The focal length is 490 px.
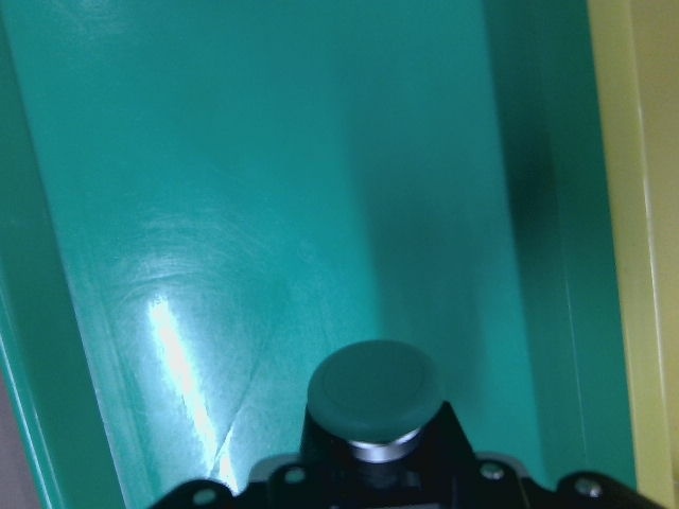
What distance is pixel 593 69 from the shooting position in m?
0.17

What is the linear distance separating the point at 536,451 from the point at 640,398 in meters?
0.05

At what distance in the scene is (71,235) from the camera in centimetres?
20.5

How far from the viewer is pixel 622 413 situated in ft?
0.63

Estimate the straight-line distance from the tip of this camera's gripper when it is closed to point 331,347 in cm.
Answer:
5.8

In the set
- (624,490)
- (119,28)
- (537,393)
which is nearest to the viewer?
(624,490)

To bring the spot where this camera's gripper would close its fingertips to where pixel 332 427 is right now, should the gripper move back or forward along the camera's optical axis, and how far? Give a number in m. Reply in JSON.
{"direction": "back", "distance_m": 0.023}

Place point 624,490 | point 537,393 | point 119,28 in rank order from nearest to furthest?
1. point 624,490
2. point 119,28
3. point 537,393

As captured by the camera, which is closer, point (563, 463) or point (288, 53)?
point (288, 53)

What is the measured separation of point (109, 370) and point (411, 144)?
162 mm

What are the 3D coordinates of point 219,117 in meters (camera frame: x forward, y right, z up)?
(0.199, -0.051, 0.054)

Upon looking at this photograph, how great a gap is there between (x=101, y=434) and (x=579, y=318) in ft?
0.70

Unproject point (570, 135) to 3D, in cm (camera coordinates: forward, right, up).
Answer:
(19.1, 8.7, 4.5)

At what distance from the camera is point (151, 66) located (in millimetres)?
196

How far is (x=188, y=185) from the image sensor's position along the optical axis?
0.20m

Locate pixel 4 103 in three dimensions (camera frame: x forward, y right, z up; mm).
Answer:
(193, -135, 59)

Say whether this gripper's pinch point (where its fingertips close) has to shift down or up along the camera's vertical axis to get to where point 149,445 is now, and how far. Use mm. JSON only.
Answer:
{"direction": "down", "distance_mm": 27}

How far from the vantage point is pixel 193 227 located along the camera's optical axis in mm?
205

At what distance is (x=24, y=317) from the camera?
0.19 m

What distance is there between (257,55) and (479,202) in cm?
10.7

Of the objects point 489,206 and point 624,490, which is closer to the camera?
point 624,490

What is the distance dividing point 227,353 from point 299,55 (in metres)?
0.13

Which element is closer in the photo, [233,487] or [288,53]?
[288,53]

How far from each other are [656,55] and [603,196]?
0.223 ft

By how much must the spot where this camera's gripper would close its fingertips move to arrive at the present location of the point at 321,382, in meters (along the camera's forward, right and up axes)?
(-0.009, -0.018, 0.020)

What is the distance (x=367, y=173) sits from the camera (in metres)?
0.20

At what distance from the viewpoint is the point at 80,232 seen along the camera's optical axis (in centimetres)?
20.5
